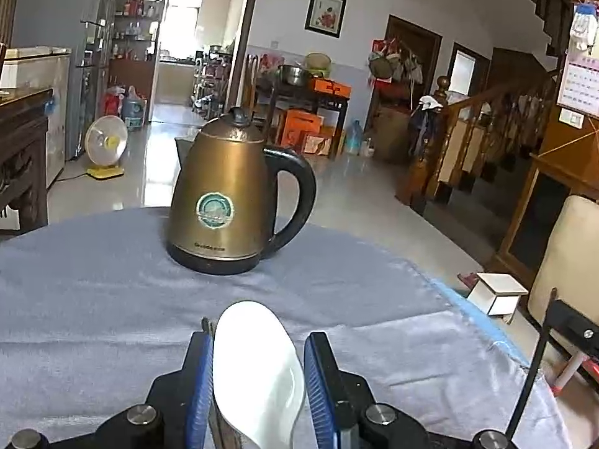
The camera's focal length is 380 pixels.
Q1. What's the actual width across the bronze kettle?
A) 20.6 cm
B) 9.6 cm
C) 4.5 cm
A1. A

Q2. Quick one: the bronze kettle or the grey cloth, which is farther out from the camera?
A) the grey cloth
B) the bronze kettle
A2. B

